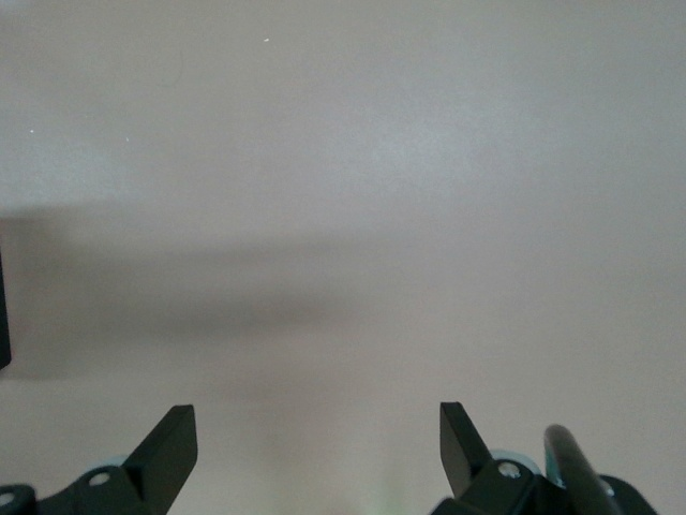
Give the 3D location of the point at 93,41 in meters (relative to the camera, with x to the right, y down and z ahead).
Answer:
(-0.352, -0.305, 0.574)

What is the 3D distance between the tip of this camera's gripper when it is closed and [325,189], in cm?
46.2

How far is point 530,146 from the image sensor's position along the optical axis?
22.83 inches

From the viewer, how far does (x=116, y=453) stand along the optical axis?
0.670 meters

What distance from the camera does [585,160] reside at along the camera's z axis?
581mm

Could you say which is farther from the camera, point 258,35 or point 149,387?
point 149,387

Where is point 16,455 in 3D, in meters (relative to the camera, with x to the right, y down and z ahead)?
(-0.536, 0.320, 0.671)

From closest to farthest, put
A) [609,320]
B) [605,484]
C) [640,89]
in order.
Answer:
[605,484], [640,89], [609,320]

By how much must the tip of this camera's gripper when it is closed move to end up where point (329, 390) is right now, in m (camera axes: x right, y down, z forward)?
(-0.014, 0.143, 0.479)

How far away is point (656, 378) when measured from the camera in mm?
627

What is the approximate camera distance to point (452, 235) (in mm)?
602

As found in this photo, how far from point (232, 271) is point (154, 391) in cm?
23.3

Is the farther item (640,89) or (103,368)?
(103,368)

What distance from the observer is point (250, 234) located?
0.610 m

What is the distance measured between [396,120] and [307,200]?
0.168 meters

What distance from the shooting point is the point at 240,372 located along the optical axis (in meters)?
0.642

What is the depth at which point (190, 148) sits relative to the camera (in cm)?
59.3

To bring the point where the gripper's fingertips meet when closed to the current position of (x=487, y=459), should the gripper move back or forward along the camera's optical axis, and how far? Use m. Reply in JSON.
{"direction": "back", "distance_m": 0.051}

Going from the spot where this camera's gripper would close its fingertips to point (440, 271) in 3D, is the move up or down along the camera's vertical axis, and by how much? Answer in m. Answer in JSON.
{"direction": "up", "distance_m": 0.041}

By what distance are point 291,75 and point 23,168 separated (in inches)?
16.41

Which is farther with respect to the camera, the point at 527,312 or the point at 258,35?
the point at 527,312

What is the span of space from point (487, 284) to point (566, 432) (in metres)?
0.473

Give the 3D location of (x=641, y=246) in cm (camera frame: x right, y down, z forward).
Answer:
(42.9, -1.9, 59.7)

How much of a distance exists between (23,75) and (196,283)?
380mm

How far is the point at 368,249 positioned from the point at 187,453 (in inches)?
18.93

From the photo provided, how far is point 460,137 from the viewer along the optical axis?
22.87 inches

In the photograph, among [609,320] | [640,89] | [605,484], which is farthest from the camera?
[609,320]
